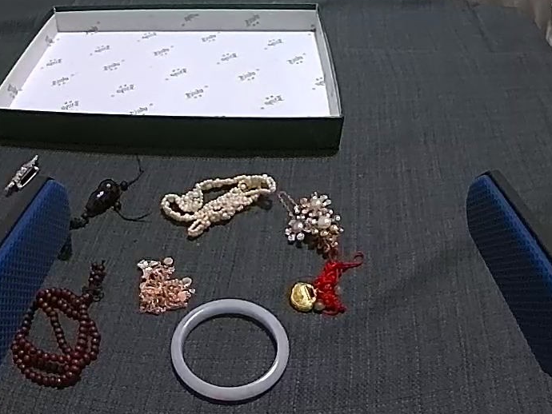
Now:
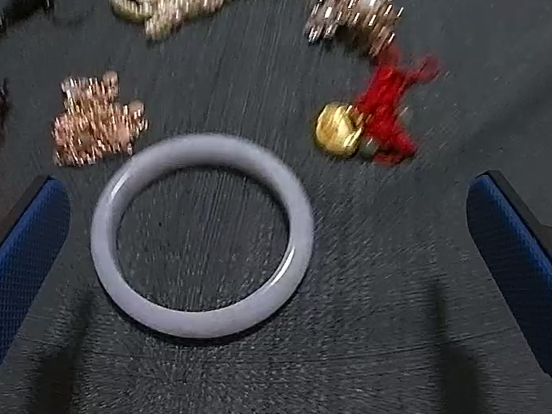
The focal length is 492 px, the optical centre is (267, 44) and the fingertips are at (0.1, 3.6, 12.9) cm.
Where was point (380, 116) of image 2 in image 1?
[326, 289]
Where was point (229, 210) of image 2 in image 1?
[244, 338]
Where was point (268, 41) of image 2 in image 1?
[263, 241]
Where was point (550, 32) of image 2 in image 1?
[443, 229]
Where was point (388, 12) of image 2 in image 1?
[335, 228]
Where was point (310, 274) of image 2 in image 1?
[287, 370]
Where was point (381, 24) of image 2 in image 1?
[330, 234]
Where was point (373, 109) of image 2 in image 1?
[322, 285]
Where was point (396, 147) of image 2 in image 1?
[334, 306]
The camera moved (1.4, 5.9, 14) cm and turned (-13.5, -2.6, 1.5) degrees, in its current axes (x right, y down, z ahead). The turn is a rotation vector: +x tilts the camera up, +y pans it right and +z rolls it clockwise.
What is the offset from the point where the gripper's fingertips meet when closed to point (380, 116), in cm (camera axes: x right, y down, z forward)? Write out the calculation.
In image 1: (326, 289)
Lens distortion: too large to triangulate
Estimated depth ≈ 16.4 cm
Right of the camera = (x − centre x) × depth ÷ focal length = (380 − 267) × 16.4 ÷ 492 = 3.8 cm
Down from the camera = (y − centre y) × depth ÷ focal length = (116 − 44) × 16.4 ÷ 492 = 2.4 cm
Offset = (right, down, depth) − fingertips = (3.8, 2.4, 16.4) − (0.1, 3.6, 12.9) = (3.7, -1.2, 3.5) cm
Between the fingers? no
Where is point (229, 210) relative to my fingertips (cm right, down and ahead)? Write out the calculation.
In image 1: (244, 338)
Lens distortion: too large to triangulate
Estimated depth ≈ 15.2 cm
Right of the camera ≈ -1.2 cm
Down from the camera ≈ 5.4 cm
Offset = (right, down, depth) − fingertips = (-1.2, 5.4, 15.2) − (0.1, 3.6, 12.9) = (-1.3, 1.8, 2.3) cm
Between the fingers? no
